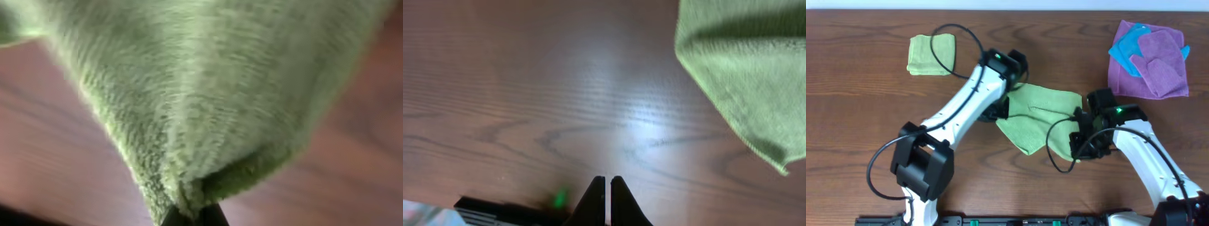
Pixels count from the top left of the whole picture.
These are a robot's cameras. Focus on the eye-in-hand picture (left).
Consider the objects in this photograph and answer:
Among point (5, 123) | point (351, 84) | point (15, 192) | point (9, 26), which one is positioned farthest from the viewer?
point (15, 192)

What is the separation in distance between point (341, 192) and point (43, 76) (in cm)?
18.5

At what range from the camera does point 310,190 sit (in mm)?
166

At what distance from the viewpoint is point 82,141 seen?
196 millimetres

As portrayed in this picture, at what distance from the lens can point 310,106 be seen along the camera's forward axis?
0.451 ft

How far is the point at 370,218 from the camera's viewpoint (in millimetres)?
165

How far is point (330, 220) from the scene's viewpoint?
17.3cm

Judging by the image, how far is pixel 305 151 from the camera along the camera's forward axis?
151 mm

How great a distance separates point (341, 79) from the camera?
0.130m

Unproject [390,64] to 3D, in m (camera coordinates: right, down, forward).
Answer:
(0.078, -0.020, 0.123)

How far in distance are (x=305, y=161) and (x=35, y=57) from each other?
6.46 inches

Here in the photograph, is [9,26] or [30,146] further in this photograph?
[30,146]

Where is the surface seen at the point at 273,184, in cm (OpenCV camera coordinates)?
(4.1, 4.1, 17.1)

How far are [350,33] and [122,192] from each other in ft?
0.572

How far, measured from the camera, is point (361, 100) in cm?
13.4

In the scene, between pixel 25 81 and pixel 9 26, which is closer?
pixel 9 26

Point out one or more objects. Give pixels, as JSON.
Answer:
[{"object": "light-green microfibre cloth", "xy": [204, 66]}]

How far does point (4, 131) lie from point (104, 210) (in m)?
0.096
